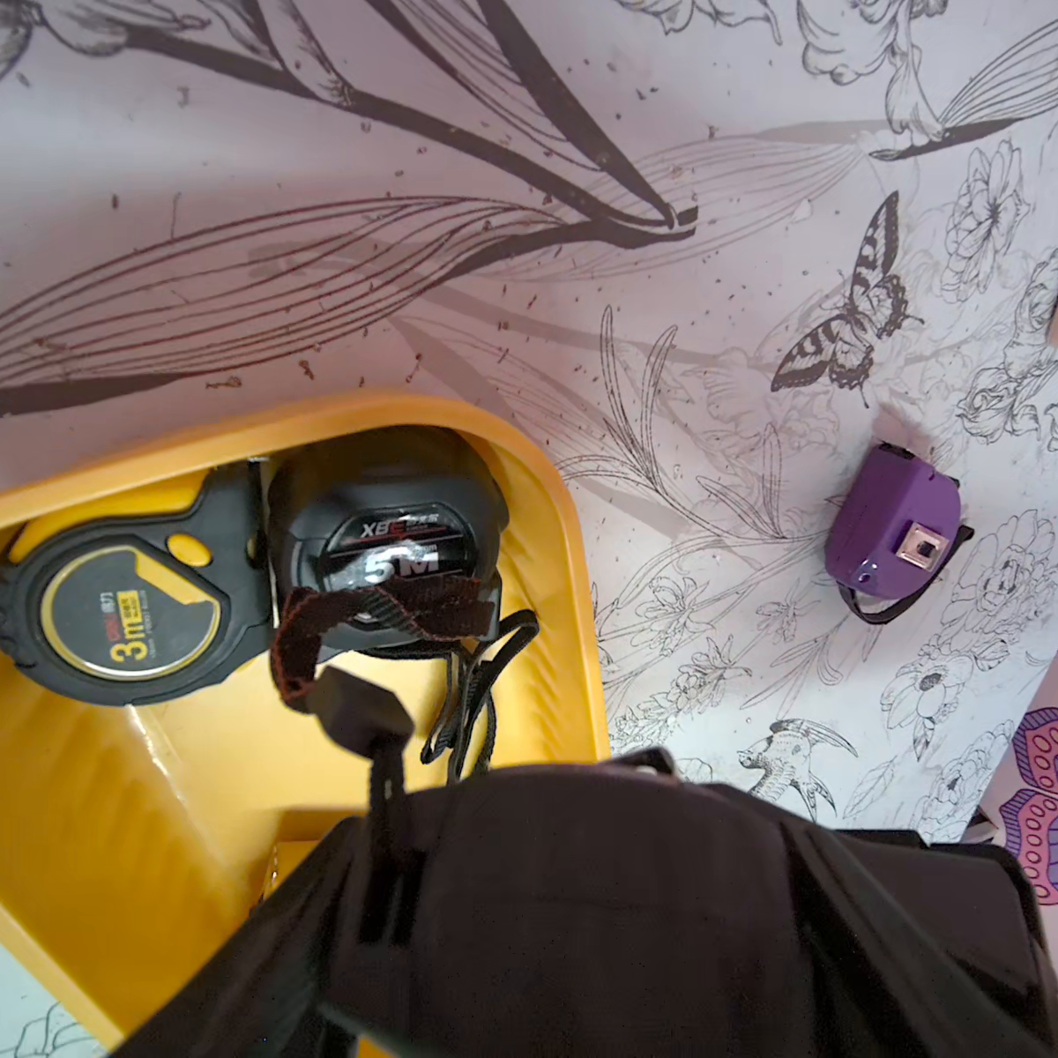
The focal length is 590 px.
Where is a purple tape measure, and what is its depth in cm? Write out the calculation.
Position in the image: (890, 532)
Opposite edges: (838, 512), (944, 563)
Span in the image = sqrt((944 - 838)^2 + (563 - 512)^2) = 118 px
Physical span ≈ 6.4 cm
Distance = focal length * physical span / span in the image = 590 * 6.4 / 118 = 32.0 cm
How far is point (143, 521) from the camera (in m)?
0.15
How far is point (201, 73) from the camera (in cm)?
15.0
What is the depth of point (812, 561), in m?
0.32
